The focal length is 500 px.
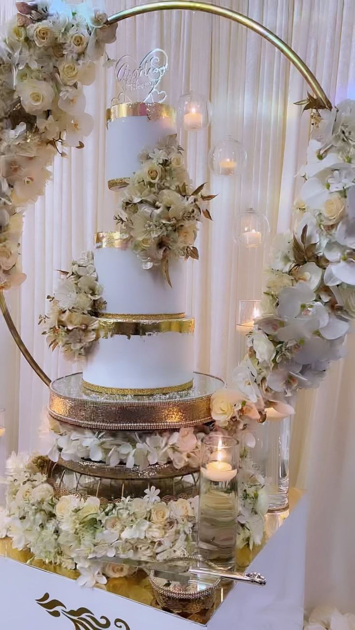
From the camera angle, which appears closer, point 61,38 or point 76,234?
point 61,38

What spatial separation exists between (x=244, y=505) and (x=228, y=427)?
8.0 inches

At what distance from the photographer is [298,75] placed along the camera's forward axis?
1.83 metres

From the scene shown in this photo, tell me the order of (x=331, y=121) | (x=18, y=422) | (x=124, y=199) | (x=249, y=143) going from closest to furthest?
(x=331, y=121)
(x=124, y=199)
(x=249, y=143)
(x=18, y=422)

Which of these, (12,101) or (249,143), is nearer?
(12,101)

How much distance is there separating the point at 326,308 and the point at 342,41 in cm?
129

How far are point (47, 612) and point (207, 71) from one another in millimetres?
1903

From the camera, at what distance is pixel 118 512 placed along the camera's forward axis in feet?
3.33

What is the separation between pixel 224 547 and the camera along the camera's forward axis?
1.01 meters

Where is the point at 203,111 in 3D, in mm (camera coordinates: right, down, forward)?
(82, -650, 1580)

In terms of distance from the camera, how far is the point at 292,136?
72.7 inches

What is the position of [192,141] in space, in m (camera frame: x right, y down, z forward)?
(0.06, -0.70, 2.01)

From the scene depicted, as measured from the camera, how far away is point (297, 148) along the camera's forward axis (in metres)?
1.84

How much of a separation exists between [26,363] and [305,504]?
4.61ft

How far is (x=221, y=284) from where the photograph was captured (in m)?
1.99

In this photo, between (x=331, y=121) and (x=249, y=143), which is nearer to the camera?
(x=331, y=121)

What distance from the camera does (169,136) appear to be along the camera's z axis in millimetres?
1173

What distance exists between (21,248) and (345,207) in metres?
1.79

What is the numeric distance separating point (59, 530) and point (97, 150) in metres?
1.61

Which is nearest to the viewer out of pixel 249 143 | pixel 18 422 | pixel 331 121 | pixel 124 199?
pixel 331 121

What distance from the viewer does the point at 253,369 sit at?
3.29 ft

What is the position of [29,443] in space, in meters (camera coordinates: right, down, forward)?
(-0.71, 0.61, 2.36)

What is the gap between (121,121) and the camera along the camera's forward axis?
1.15m
